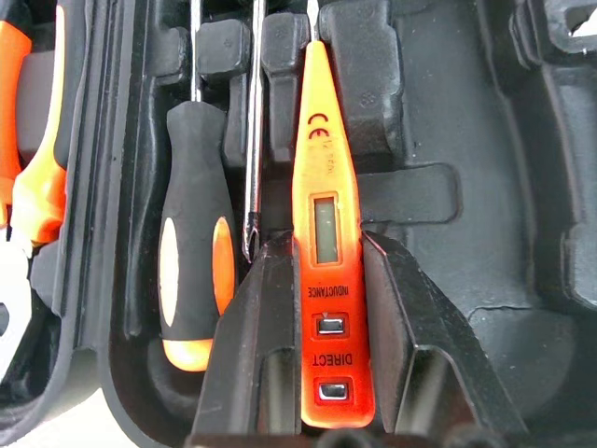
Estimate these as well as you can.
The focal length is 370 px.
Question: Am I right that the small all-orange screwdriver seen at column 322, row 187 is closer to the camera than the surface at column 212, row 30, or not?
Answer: yes

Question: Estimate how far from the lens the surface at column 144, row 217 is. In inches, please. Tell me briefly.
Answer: Depth: 4.5 inches.

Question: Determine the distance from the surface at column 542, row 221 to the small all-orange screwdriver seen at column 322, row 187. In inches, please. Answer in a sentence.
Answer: I'd say 2.5 inches.

